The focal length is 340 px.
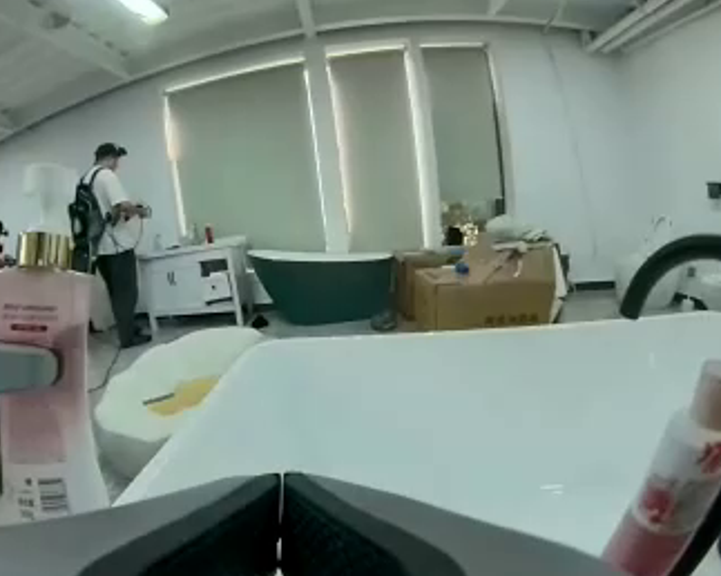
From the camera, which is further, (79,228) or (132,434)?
(79,228)

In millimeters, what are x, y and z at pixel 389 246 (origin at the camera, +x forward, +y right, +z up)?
(3489, 300, 422)

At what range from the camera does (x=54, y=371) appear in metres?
0.138

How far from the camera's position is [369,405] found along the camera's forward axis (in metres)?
0.789

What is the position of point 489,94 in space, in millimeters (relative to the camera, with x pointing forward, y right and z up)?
(3323, 1418, 2009)

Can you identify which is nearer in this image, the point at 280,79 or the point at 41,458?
the point at 41,458

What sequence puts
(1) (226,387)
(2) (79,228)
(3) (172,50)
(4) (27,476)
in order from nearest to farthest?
(4) (27,476), (1) (226,387), (2) (79,228), (3) (172,50)

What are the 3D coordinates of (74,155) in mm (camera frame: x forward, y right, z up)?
(2922, -3237, 1646)

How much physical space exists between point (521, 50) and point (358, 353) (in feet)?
13.158

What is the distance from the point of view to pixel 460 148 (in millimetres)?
3402

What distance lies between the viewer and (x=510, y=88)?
10.687ft

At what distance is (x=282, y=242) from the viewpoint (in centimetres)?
343.3

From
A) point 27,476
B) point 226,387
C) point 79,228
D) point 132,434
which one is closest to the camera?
point 27,476

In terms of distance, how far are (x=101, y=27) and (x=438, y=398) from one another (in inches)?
147.80

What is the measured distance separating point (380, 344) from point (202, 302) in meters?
2.648

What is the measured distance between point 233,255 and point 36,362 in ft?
9.923

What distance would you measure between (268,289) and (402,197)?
63.83 inches

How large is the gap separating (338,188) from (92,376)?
2798 millimetres

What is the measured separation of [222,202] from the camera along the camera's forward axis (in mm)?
3319

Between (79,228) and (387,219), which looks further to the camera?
(387,219)

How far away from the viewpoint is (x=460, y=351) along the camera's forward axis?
79.9 cm

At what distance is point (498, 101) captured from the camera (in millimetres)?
3295

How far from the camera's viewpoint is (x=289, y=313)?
9.752 feet
